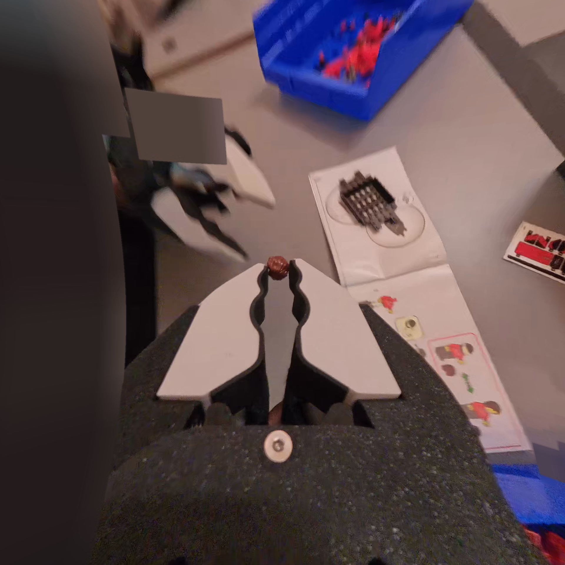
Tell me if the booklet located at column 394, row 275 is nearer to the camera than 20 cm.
no
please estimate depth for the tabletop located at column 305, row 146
37.7 cm
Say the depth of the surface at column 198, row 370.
7.0 cm
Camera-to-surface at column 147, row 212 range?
20.1 cm
